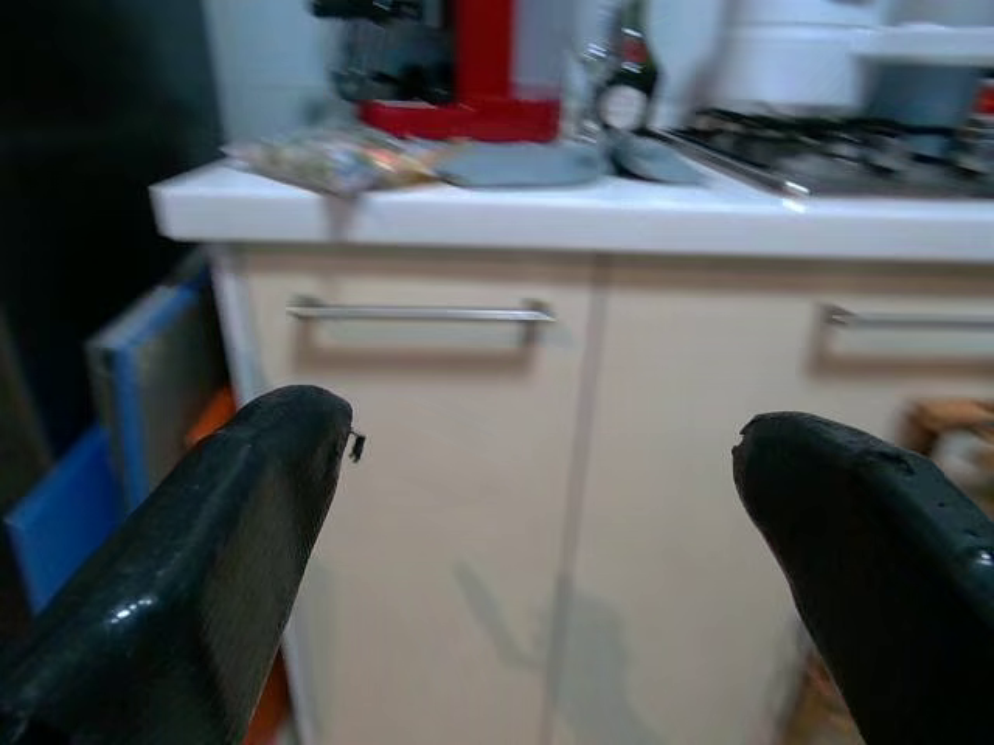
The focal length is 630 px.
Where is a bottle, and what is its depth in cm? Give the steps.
Location: (626, 93)
Opposite edges: (616, 62), (658, 72)
Size in the image = √((658 - 616)² + (72 - 62)²) = 43 px
Actual size ≈ 6.0 cm
Distance = focal length × actual size / size in the image = 630 × 6.0 / 43 = 87.9 cm
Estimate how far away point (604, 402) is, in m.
0.558
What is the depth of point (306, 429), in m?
0.086
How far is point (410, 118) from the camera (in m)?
0.797
